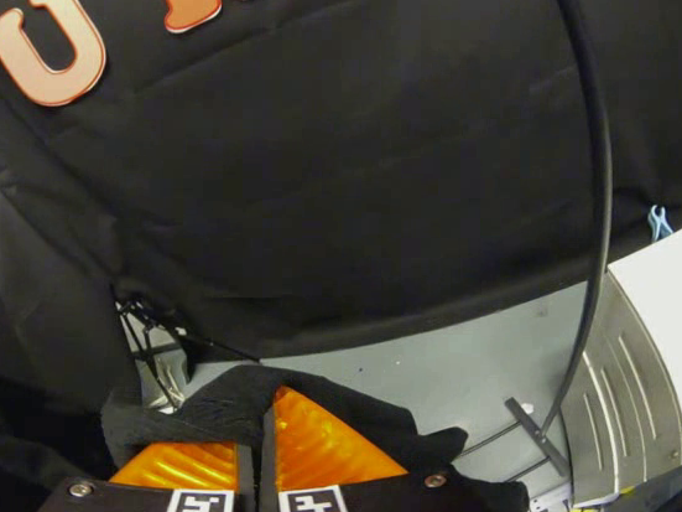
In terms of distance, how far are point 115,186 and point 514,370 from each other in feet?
4.15

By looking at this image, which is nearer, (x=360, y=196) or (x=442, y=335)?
(x=360, y=196)

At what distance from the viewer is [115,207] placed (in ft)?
2.94

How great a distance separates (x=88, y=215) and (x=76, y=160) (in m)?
0.18

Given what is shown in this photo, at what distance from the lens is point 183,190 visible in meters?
0.87

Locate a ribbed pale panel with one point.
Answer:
(620, 412)

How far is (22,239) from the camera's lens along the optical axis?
31.65 inches

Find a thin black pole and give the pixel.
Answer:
[595, 114]

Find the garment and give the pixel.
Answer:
(181, 417)

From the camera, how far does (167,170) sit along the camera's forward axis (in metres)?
0.83

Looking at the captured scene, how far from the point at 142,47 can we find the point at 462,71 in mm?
677

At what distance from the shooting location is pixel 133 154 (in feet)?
2.58

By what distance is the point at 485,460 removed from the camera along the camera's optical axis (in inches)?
35.55

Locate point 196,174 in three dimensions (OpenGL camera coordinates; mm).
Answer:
(-331, 211, -842)

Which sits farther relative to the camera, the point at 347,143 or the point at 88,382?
the point at 88,382

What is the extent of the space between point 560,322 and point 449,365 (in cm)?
39.2

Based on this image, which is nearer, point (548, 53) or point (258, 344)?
point (548, 53)

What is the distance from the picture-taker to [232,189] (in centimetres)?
87.8

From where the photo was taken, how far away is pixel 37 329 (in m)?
0.87

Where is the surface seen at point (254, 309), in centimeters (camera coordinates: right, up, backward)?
(-25.5, -18.7, -116.2)
